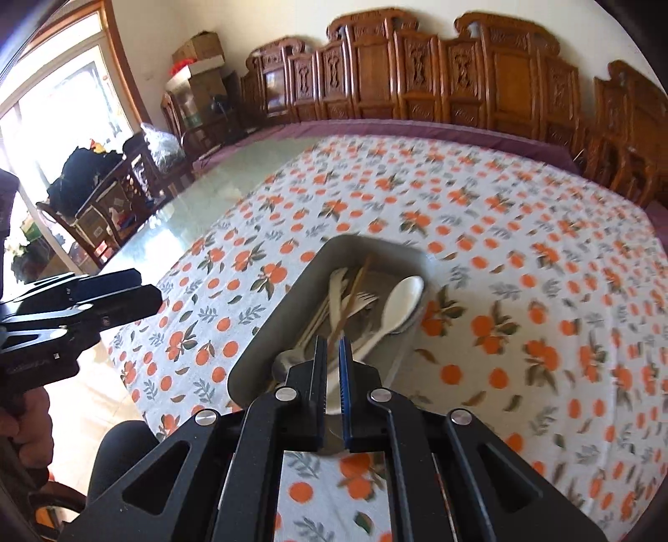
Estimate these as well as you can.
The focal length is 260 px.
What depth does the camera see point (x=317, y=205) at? 439mm
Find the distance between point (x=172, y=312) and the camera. 342mm
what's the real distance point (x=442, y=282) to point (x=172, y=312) 384mm
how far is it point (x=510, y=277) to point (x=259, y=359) 295mm
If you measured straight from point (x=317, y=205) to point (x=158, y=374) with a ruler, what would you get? 371mm
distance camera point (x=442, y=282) 278mm
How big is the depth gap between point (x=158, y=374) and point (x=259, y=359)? 48mm
